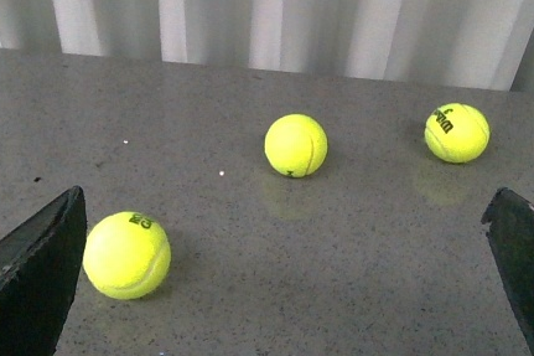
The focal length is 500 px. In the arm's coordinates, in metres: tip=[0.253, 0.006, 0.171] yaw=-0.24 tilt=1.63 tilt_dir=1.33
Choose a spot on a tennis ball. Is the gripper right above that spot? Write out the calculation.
Tennis ball: at (128, 254)
Going straight down, the gripper lands: below the image
Error right in the image ≈ -0.086 m
Error up in the image ≈ 0.198 m
Image right, in the arm's axes = (cos(yaw), sin(yaw)) = (cos(-0.24), sin(-0.24)) = (0.971, -0.238)
Image up, in the arm's axes = (-sin(yaw), cos(yaw)) = (0.238, 0.971)
Move = error right × image right + error up × image up = -0.086 × (0.971, -0.238) + 0.198 × (0.238, 0.971) = (-0.036, 0.213) m
Goal = tip + move = (0.253, 0.006) + (-0.036, 0.213) = (0.217, 0.219) m
Distance to move = √((-0.036)² + 0.213²) = 0.216 m
Lined up (within 0.02 m)? 0.216 ≥ 0.02, so no
